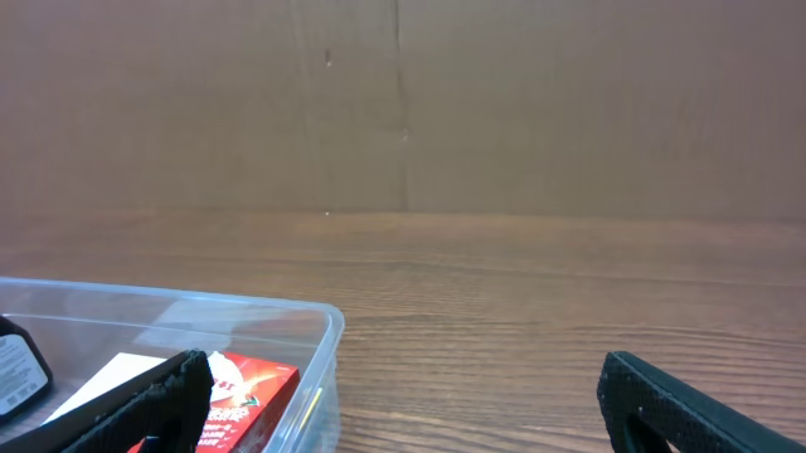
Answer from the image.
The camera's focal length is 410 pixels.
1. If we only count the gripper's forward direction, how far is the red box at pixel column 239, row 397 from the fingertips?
approx. 10.7 centimetres
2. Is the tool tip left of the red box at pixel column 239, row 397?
no
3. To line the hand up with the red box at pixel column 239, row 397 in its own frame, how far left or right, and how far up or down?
9.7 centimetres left, 12.5 centimetres down
